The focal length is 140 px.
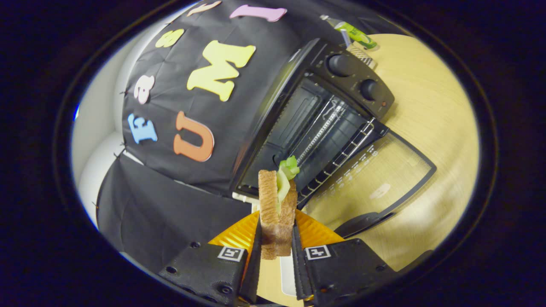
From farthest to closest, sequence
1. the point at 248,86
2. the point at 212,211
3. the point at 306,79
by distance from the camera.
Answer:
1. the point at 212,211
2. the point at 248,86
3. the point at 306,79

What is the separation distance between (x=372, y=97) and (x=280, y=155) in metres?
0.337

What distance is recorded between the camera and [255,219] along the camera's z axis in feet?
0.374

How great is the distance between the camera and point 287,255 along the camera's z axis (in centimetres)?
9.2

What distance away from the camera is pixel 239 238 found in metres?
0.080

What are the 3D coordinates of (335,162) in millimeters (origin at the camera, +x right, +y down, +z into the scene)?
(111, 15, 246)

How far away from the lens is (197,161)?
75.0cm

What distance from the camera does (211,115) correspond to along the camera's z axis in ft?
2.022

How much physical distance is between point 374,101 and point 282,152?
1.110ft

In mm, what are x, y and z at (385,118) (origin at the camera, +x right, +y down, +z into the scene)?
(207, -81, 190)

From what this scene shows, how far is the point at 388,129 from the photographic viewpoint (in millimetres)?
152

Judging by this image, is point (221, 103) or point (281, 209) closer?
point (281, 209)

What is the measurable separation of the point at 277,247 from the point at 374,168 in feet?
0.686

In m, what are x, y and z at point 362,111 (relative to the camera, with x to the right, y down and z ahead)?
(0.141, -0.082, 0.182)

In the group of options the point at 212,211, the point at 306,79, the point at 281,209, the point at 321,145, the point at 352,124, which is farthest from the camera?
the point at 212,211

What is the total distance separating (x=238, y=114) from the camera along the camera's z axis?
615 mm

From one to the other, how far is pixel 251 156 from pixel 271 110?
0.087 meters

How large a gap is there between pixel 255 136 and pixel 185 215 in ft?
3.106

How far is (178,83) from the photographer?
0.517 m

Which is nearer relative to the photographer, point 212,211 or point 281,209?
point 281,209

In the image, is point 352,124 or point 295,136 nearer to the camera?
point 352,124

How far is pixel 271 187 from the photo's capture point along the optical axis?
118 millimetres
